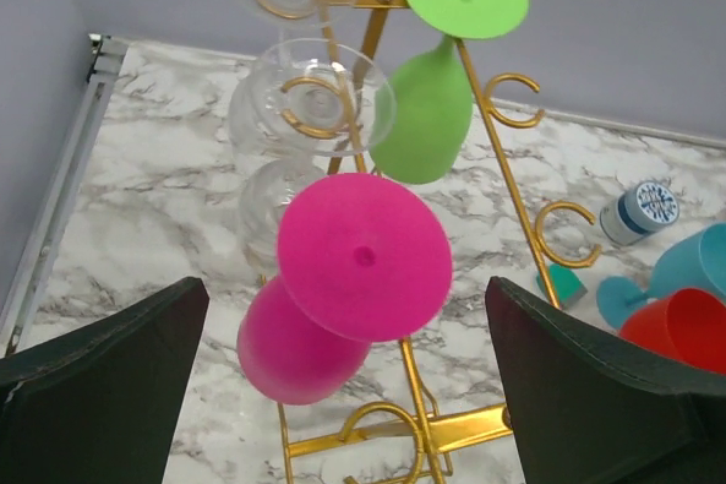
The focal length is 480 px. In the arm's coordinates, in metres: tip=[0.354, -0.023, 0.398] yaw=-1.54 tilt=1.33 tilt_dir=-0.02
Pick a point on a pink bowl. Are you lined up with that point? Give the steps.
Pink bowl: pixel (294, 362)
Going straight down, the gripper lands at: (328, 319)
Gap right in the image ≈ -0.005 m
Gap up in the image ≈ 0.001 m
Image right, in the arm's axes = (cos(yaw), sin(yaw)) = (cos(-1.54), sin(-1.54)) = (0.031, -1.000)
Image up, in the arm's axes = (-sin(yaw), cos(yaw)) = (1.000, 0.031)
Move = gap right × image right + gap up × image up = -0.005 × (0.031, -1.000) + 0.001 × (1.000, 0.031) = (0.001, 0.005) m
Target = tip + move = (0.354, -0.023) + (0.001, 0.005) = (0.355, -0.018) m
Length of the move = √(0.001² + 0.005²) = 0.005 m
Lined up (within 0.02 m)? 0.005 < 0.02, so yes
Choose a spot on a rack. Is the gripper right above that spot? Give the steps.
Rack: pixel (438, 433)
Going straight down, the gripper lands at: (328, 319)
Gap right in the image ≈ 0.047 m
Gap up in the image ≈ -0.038 m
Image right, in the arm's axes = (cos(yaw), sin(yaw)) = (cos(-1.54), sin(-1.54)) = (0.031, -1.000)
Image up, in the arm's axes = (-sin(yaw), cos(yaw)) = (1.000, 0.031)
Move = gap right × image right + gap up × image up = 0.047 × (0.031, -1.000) + (-0.038) × (1.000, 0.031) = (-0.037, -0.048) m
Target = tip + move = (0.354, -0.023) + (-0.037, -0.048) = (0.317, -0.071) m
Length of the move = √((-0.037)² + (-0.048)²) = 0.061 m
Lined up (within 0.02 m)? 0.061 ≥ 0.02, so no
